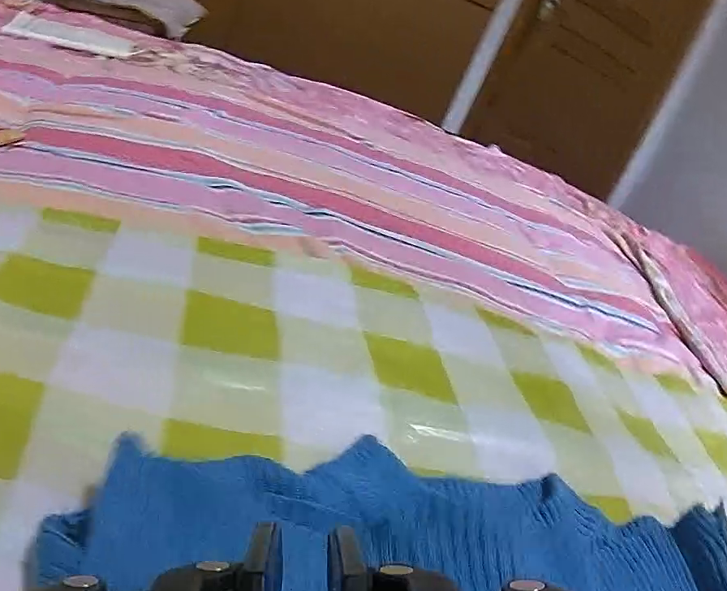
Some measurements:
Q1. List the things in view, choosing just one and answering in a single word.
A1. Fabric

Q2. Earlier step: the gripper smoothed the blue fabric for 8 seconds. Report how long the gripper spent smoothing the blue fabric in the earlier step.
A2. The gripper spent 8 seconds smoothing the blue fabric.

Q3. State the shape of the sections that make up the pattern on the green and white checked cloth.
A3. The sections are roughly rectangular.

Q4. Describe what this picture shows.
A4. A blue ribbed piece of fabric lies on a green and white checked surface in front of the gripper, with a pink striped cloth and brown doors behind it.

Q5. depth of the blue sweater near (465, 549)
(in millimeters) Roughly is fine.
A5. 254 millimeters.

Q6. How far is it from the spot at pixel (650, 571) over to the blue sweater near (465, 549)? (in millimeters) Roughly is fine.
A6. 123 millimeters.

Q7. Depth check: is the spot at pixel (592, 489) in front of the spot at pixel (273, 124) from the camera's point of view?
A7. Yes.

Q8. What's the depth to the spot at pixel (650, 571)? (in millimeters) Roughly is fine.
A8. 284 millimeters.

